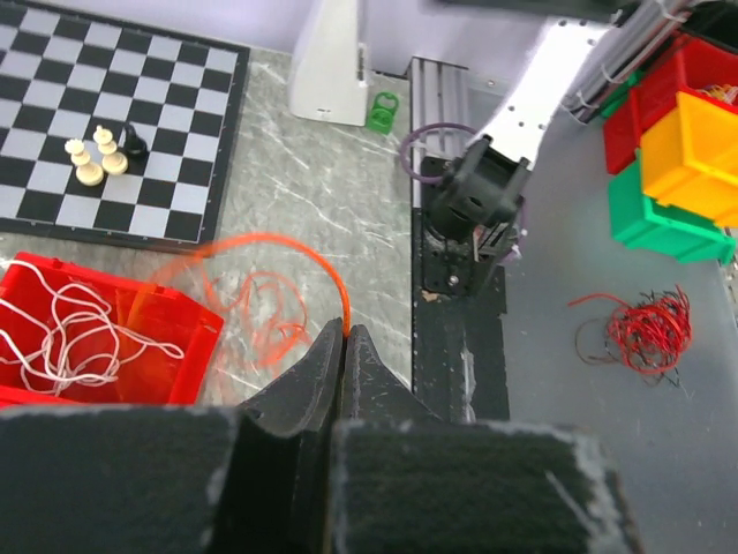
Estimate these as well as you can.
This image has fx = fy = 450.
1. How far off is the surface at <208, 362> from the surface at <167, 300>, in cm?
About 8.9 cm
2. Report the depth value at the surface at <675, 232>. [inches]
About 24.1 in
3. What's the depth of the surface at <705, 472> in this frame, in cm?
About 55.7 cm
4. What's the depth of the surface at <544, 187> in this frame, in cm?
About 67.0 cm
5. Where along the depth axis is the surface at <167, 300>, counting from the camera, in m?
About 0.412 m
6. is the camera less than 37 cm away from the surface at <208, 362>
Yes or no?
No
